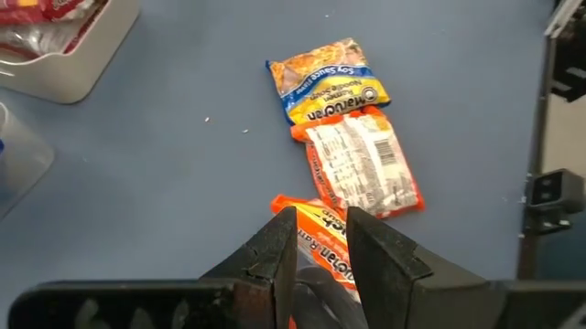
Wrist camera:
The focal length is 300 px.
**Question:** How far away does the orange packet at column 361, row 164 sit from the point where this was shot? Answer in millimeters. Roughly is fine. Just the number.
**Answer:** 323

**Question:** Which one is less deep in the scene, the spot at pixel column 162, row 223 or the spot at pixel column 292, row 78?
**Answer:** spot at pixel column 162, row 223

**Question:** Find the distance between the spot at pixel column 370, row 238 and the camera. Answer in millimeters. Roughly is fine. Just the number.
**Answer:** 79

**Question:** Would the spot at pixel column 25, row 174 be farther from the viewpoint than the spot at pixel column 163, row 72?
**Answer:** No.

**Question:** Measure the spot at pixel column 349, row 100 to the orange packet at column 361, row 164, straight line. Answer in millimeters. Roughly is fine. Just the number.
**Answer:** 88

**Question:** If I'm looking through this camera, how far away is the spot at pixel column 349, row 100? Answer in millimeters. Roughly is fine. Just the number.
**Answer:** 362

